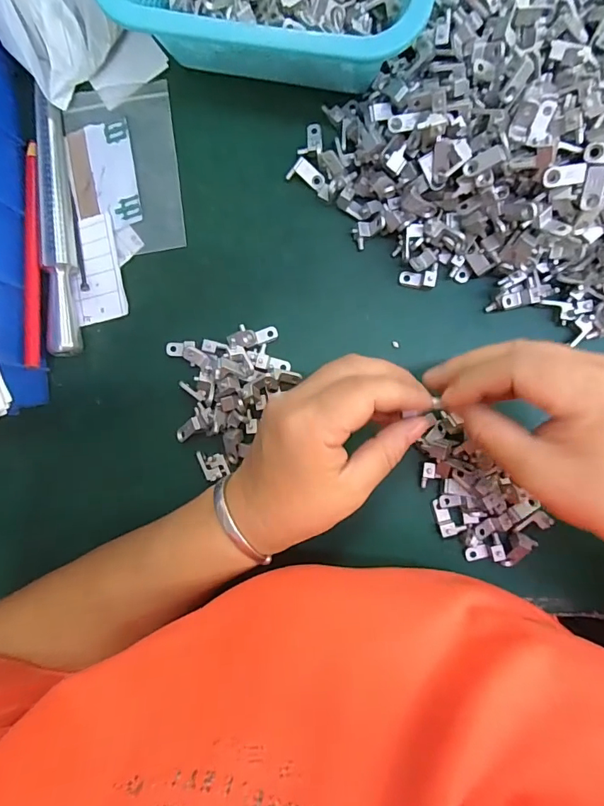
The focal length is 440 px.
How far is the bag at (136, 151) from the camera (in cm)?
31.6
